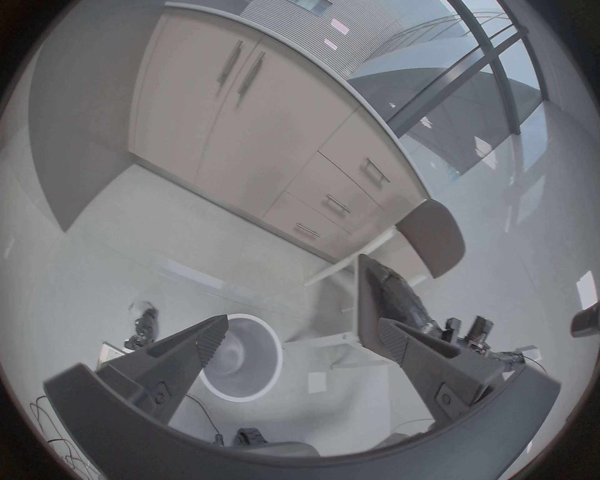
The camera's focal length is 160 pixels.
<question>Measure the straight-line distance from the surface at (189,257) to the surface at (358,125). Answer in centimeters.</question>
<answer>around 83 cm</answer>
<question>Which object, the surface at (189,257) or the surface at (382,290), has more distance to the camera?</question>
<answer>the surface at (189,257)</answer>
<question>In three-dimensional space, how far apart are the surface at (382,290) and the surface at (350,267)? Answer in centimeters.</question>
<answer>around 71 cm</answer>
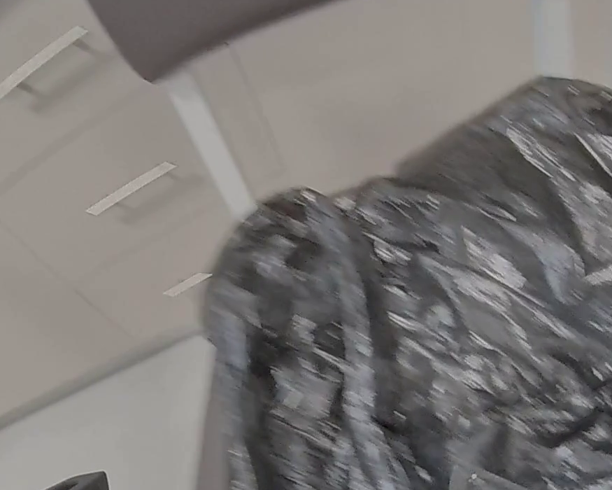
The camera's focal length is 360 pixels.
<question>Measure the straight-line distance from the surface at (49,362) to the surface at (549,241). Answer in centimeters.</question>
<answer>around 91 cm</answer>
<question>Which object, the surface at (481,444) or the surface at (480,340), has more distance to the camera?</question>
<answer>the surface at (480,340)</answer>
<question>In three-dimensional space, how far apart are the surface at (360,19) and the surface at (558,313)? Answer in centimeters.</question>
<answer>around 50 cm</answer>
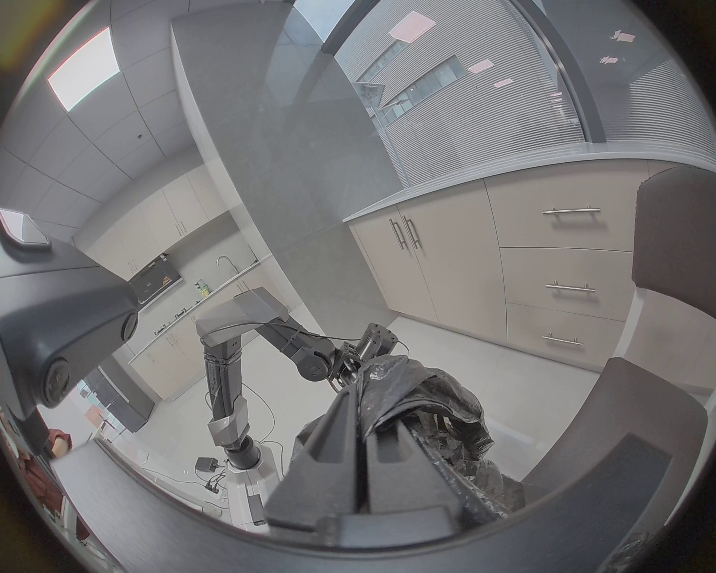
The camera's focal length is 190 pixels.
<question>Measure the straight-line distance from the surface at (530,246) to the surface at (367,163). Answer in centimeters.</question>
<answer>around 107 cm</answer>
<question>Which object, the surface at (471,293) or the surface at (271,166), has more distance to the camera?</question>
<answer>the surface at (271,166)</answer>
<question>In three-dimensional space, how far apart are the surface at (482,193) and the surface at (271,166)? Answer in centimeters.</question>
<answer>around 95 cm</answer>
